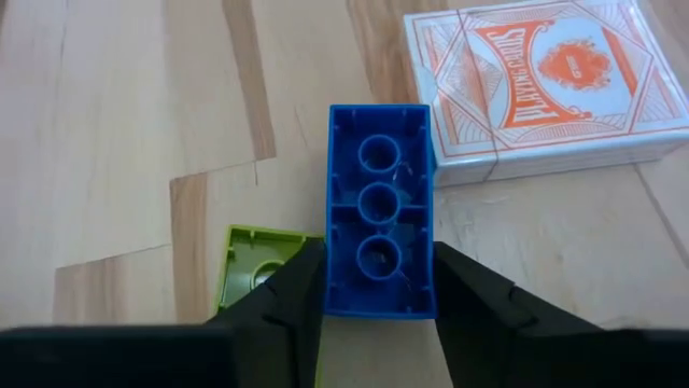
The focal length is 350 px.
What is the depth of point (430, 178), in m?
0.100
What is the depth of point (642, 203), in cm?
12.7
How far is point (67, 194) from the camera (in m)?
0.138
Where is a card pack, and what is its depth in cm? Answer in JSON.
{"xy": [538, 80], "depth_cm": 12.4}
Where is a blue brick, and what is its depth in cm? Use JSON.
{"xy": [377, 210], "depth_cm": 10.5}
